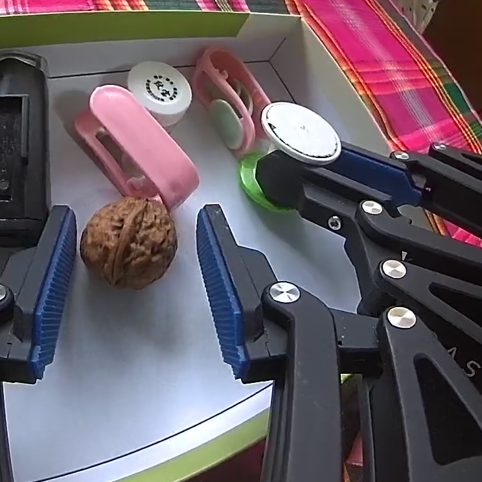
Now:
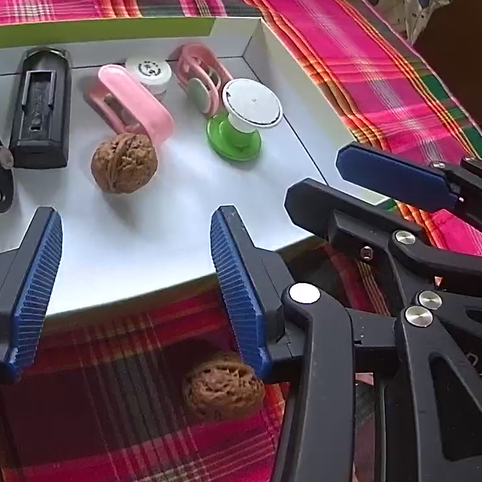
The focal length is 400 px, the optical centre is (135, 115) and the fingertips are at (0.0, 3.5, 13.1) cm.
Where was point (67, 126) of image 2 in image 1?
[47, 180]
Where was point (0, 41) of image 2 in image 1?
out of view
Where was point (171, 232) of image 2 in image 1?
[195, 335]
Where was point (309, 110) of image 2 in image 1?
[353, 135]
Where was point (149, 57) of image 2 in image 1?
[158, 66]
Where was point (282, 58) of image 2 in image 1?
[326, 72]
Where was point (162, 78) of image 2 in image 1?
[180, 103]
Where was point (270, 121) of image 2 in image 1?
[324, 155]
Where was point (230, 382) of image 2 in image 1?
out of view
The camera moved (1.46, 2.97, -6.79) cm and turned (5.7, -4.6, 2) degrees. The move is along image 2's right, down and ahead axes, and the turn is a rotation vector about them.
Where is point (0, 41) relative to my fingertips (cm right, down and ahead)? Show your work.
In image 1: out of view, so can't triangulate
Estimated depth ≈ 20.2 cm
Right of the camera ≈ -7.2 cm
Down from the camera ≈ -3.9 cm
Offset = (right, down, depth) − fingertips = (-7.2, -3.9, 20.2) − (0.0, 3.5, 13.1) = (-7.2, -7.4, 7.1) cm
Would the fingertips close on that exact spot? no
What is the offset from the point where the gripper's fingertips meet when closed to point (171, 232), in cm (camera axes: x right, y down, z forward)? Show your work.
In image 1: (195, 335)
Lens distortion: too large to triangulate
Estimated depth ≈ 17.8 cm
Right of the camera ≈ 1.7 cm
Down from the camera ≈ 5.4 cm
Offset = (right, down, depth) − fingertips = (1.7, 5.4, 17.8) − (0.0, 3.5, 13.1) = (1.7, 1.9, 4.7) cm
Would the fingertips close on that exact spot? no
